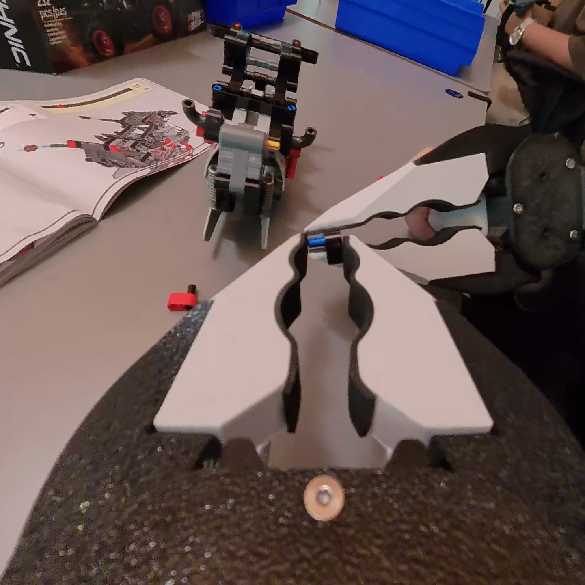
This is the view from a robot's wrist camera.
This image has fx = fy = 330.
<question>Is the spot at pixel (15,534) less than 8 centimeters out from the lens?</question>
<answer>nope</answer>
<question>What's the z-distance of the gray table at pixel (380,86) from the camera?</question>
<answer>roughly 0.490 meters</answer>
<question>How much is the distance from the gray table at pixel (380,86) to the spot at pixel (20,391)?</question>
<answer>roughly 0.562 meters</answer>
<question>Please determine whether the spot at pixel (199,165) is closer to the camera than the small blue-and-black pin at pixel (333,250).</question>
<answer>nope</answer>
